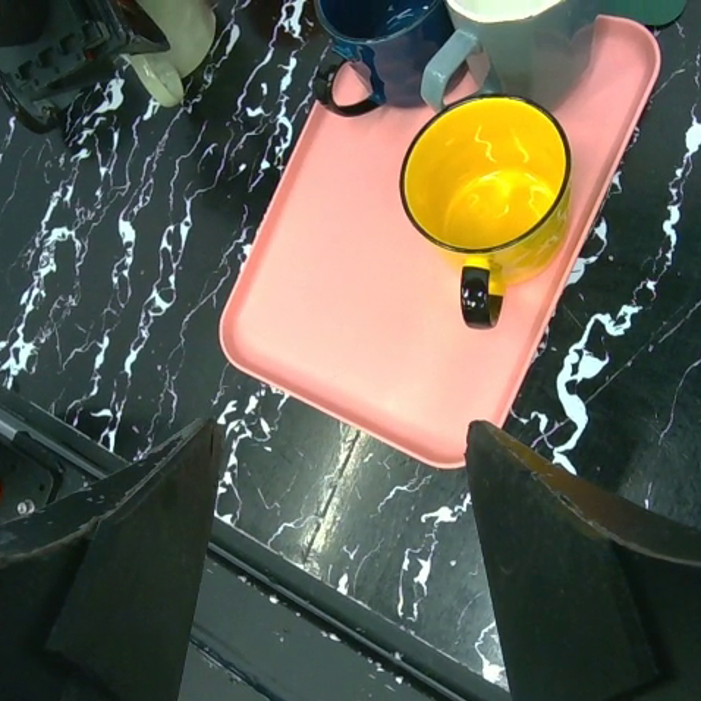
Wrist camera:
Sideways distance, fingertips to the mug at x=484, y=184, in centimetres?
right: 9.2 centimetres
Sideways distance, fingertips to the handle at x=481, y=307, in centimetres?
right: 7.2 centimetres
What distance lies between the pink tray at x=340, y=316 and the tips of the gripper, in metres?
0.266 metres
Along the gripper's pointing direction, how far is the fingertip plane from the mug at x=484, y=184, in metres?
0.248 metres
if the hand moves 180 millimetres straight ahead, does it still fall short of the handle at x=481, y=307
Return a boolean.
false
